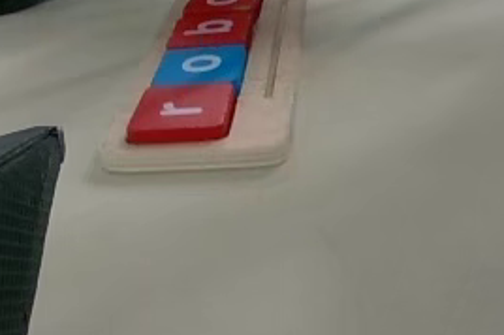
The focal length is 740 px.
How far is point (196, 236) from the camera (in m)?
0.213
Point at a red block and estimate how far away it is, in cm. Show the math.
Pixel: (173, 115)
Endpoints: (133, 117), (234, 111)
Size in pixels = sqrt((234 - 133)^2 + (117 - 111)^2) = 101 px
Physical size: about 3.5 cm
Depth = focal length * physical size / size in pixels = 740 * 3.5 / 101 = 25.6 cm
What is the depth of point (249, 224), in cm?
21.5
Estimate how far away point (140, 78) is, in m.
0.298
